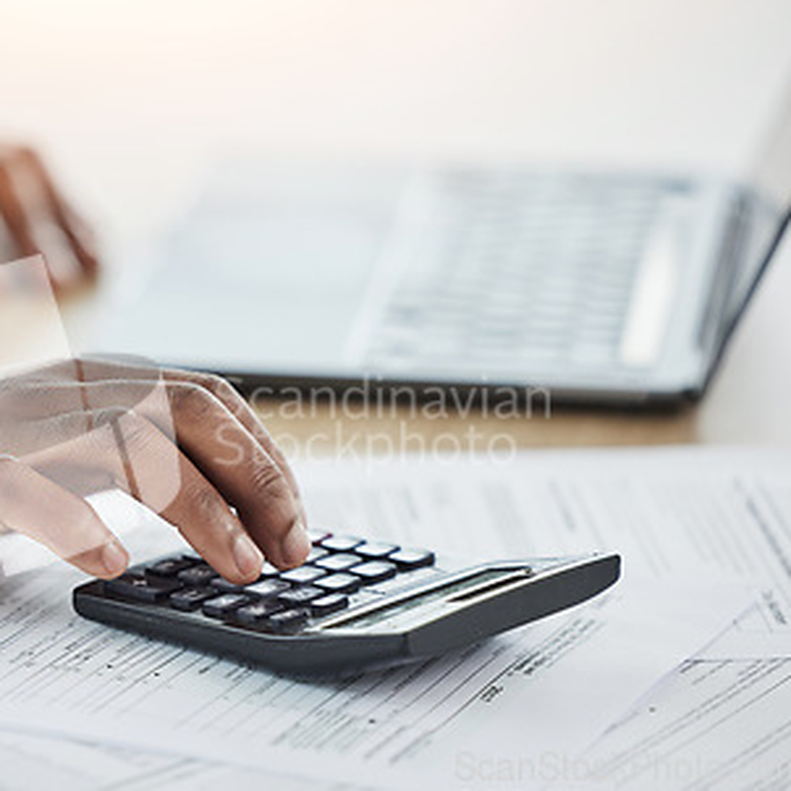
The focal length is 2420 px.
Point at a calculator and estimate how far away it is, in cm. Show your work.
Position in the image: (341, 606)
Edges: (79, 611), (619, 574)
Size in pixels = √((619 − 79)² + (611 − 574)²) = 541 px
Physical size ≈ 13.4 cm
Distance from the camera = focal length × physical size / size in pixels = 2420 × 13.4 / 541 = 59.9 cm
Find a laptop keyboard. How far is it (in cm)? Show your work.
Position in the image: (522, 271)
Edges: (370, 339), (674, 187)
Size in pixels = √((674 − 370)² + (339 − 187)²) = 340 px
Physical size ≈ 12.5 cm
Distance from the camera = focal length × physical size / size in pixels = 2420 × 12.5 / 340 = 89.0 cm
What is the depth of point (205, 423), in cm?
63.2
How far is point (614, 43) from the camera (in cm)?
129.1
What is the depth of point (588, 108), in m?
1.275
